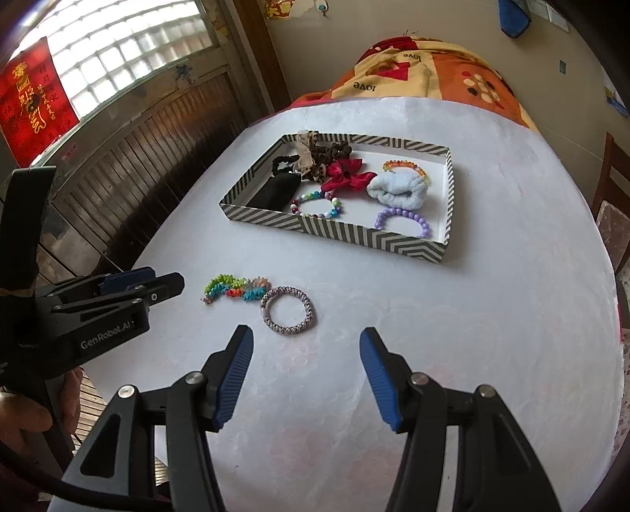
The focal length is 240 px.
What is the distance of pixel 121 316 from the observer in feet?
0.319

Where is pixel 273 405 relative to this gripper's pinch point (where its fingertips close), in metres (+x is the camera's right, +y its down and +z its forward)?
(-0.032, 0.098, 0.082)

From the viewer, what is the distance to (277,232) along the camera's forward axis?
0.337 meters

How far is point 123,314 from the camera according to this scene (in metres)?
0.098

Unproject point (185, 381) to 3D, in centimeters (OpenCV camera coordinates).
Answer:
(-4.3, 4.1, 7.3)

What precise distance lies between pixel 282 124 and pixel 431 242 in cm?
45.4

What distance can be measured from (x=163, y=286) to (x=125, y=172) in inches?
17.93

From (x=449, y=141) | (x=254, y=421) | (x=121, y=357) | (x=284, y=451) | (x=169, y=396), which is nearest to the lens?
(x=169, y=396)

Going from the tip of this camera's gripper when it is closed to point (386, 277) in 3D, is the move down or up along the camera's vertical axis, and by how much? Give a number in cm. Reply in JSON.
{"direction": "up", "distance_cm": 2.8}

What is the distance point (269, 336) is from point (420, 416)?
21.2cm

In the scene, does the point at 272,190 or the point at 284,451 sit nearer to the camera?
the point at 284,451

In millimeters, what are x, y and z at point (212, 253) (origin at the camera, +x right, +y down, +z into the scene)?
(-141, -24, 350)

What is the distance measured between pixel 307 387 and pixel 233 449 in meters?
0.107

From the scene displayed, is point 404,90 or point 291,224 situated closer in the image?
point 291,224

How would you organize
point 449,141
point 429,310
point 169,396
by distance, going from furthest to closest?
point 449,141
point 429,310
point 169,396

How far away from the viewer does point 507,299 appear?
0.665 ft

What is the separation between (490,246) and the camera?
0.243 meters

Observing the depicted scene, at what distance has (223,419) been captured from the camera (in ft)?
0.223

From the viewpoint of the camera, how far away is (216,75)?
51.3 cm

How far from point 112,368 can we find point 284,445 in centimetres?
31.0

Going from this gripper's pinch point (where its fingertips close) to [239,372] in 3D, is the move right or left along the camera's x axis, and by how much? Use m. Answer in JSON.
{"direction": "left", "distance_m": 0.028}

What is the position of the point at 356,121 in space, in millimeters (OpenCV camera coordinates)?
(109, -308, 426)

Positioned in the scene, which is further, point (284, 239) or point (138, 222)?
point (138, 222)

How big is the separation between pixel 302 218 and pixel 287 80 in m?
0.802

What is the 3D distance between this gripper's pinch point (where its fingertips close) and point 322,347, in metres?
0.115

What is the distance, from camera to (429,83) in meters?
0.380

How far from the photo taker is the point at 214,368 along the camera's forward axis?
0.083m
